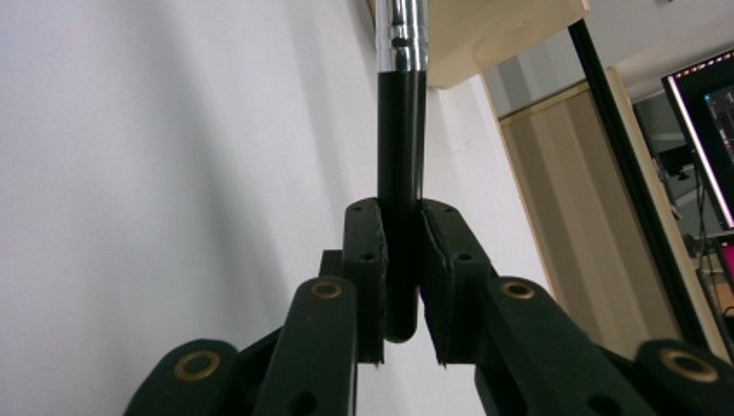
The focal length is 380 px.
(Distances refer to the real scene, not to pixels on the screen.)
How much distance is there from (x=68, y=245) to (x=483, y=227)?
0.843ft

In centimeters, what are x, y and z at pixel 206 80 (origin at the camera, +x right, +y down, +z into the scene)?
(-5.6, -4.5, 13.3)

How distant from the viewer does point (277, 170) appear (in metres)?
0.146

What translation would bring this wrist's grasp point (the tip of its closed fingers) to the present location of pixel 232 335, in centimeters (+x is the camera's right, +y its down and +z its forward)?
(-4.9, 3.2, 0.0)

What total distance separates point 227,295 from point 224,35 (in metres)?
0.099

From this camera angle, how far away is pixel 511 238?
330 mm

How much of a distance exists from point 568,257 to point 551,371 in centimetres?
144.1

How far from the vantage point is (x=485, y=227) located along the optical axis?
0.954 ft

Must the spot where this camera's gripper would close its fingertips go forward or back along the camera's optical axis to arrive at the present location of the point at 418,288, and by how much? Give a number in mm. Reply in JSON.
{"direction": "back", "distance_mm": 18}

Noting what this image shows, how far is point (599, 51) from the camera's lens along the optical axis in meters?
1.167

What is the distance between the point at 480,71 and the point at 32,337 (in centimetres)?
26.9

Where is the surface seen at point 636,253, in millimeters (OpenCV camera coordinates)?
(850, 145, 1176)

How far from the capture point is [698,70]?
1.353 metres

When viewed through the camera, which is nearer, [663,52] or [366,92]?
[366,92]

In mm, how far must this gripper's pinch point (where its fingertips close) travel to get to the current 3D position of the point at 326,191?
59

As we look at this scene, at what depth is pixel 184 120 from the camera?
0.122 metres

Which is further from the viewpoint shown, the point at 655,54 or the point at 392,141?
the point at 655,54

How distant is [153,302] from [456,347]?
0.258ft

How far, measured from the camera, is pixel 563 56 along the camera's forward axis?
1250 millimetres

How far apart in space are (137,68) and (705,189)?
1.824 m

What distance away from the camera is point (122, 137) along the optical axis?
0.105 meters

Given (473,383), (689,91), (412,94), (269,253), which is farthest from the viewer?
(689,91)

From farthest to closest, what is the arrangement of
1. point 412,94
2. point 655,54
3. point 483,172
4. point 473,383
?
point 655,54
point 483,172
point 473,383
point 412,94

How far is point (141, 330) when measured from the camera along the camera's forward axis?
9.5 cm

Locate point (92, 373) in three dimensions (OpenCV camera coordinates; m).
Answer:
(-0.062, 0.038, 0.085)

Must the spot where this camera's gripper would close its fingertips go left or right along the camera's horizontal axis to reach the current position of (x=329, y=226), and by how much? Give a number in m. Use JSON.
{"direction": "left", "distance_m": 0.024}
